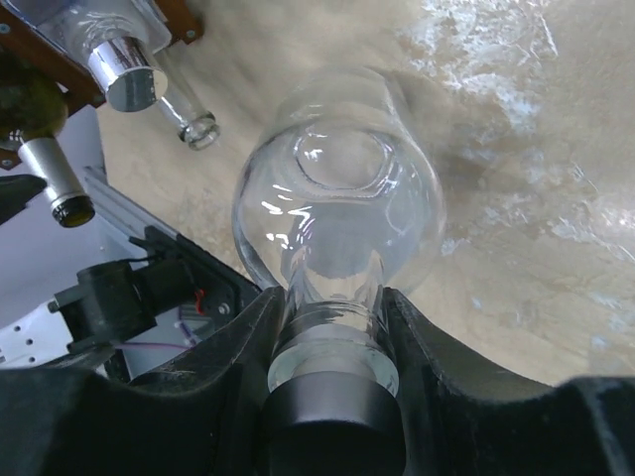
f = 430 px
Query: Please report the distance between the lens and the spot at column 95, row 230.
1: 76.4 centimeters
2: 125.9 centimeters
Result: 1: 76.4 centimeters
Query: What is the Euclidean distance between the spot at column 482, row 439 and the spot at column 400, row 33?
1: 27.5 centimeters
2: 16.7 centimeters
Result: 1: 27.5 centimeters
Query: What's the camera's distance to the spot at column 400, row 33?
1: 3.5 centimeters
2: 13.9 centimeters
3: 7.0 centimeters
4: 27.5 centimeters
Result: 4: 27.5 centimeters
Query: How far from the spot at column 95, row 230 is the spot at column 467, row 242?
1: 123.6 centimeters
2: 37.6 centimeters
3: 20.8 centimeters
4: 68.2 centimeters
Result: 4: 68.2 centimeters
Query: From the camera, how far is the spot at column 467, row 242?
1: 28.6 centimeters
2: 88.0 centimeters
3: 16.3 centimeters
4: 50.2 centimeters
Result: 1: 28.6 centimeters
Query: Is the spot at column 55, row 342 more in the foreground than the spot at column 612, row 369?
1: No
2: Yes
Result: 1: No
Query: Can you tell how far the spot at column 470, row 277 is from the camera?
1: 4.1 centimeters
2: 29.2 centimeters
3: 7.9 centimeters
4: 15.2 centimeters
Result: 2: 29.2 centimeters
Query: how far away is the spot at column 482, row 439 from the camera in this shot
1: 5.0 centimeters
2: 8.1 centimeters
3: 13.1 centimeters
Result: 1: 5.0 centimeters
